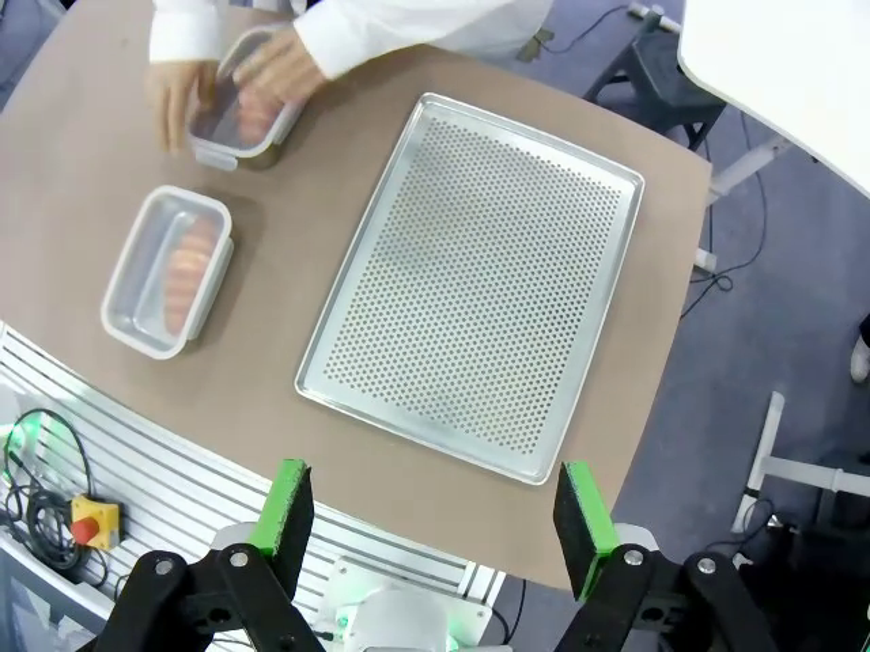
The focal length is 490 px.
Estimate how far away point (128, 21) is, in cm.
60.3
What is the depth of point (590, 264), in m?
0.569
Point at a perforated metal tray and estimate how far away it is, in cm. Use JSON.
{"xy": [476, 279], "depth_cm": 56.6}
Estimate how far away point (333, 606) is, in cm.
64.2
